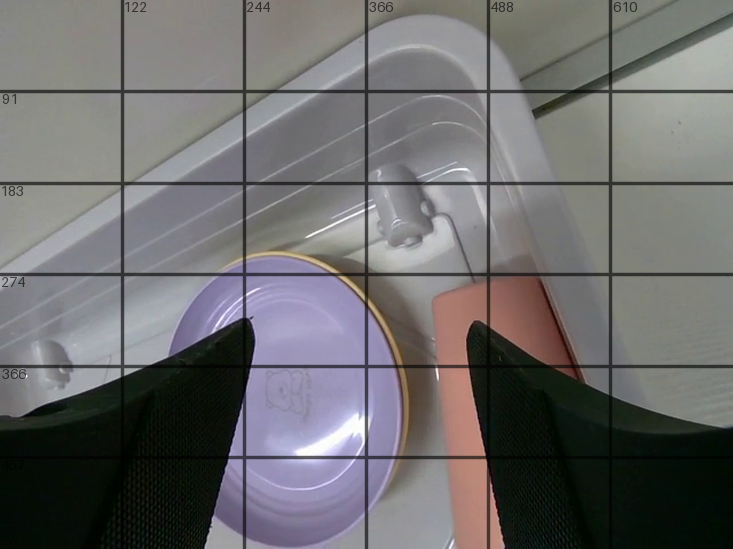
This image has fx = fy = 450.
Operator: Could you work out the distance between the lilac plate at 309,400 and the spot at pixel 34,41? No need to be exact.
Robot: roughly 25 cm
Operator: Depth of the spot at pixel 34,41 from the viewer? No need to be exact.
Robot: roughly 15 cm
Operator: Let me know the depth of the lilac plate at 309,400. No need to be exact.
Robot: roughly 32 cm
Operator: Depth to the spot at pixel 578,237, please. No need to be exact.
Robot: roughly 17 cm
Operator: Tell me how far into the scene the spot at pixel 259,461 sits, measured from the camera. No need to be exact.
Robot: roughly 34 cm
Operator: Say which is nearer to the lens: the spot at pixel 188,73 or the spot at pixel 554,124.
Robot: the spot at pixel 188,73
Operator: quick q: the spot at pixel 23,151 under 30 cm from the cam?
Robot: yes
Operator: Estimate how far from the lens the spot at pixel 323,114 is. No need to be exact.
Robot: roughly 23 cm
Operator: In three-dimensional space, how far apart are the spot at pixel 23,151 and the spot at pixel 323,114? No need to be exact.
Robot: roughly 14 cm
